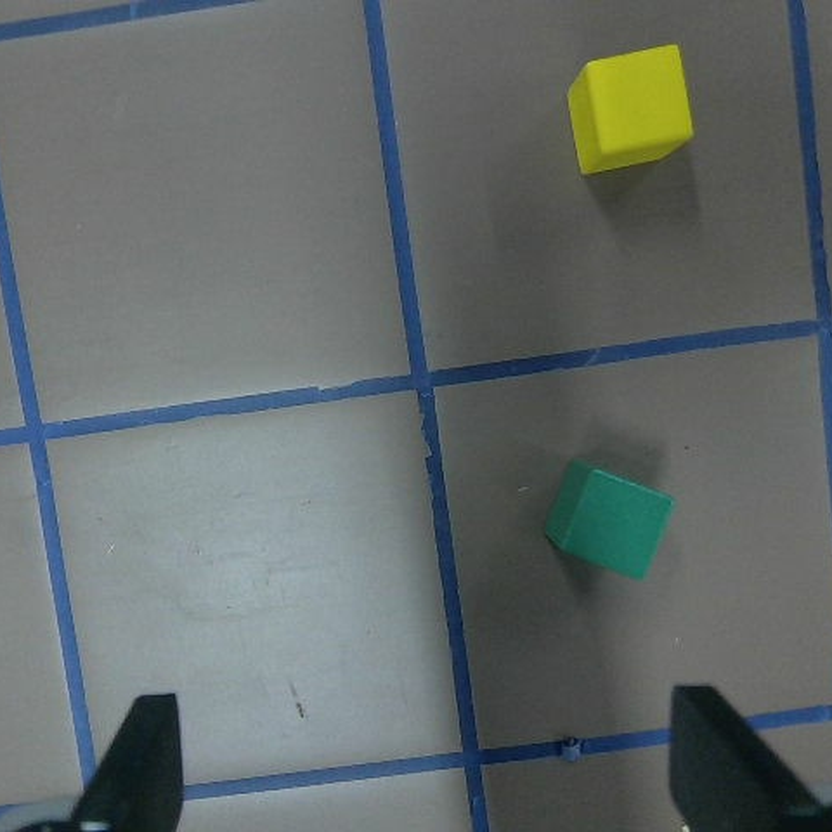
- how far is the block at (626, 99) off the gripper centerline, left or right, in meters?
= 0.128 right
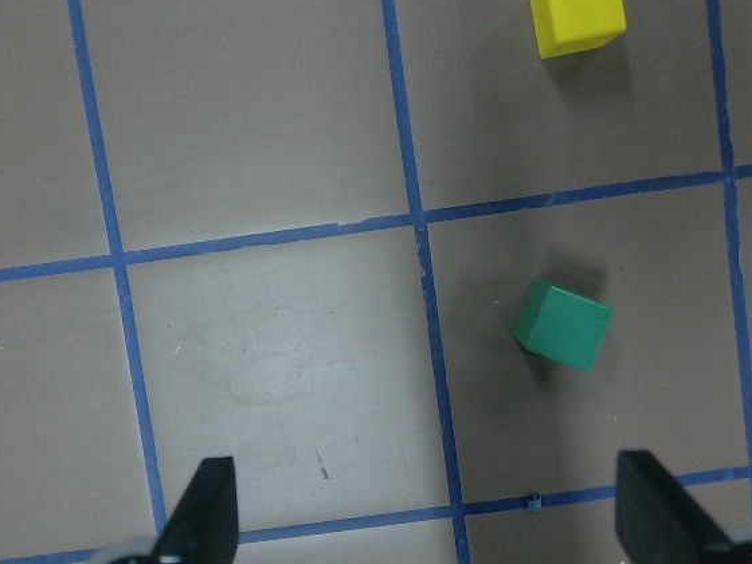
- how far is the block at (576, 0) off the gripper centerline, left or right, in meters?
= 0.125 right
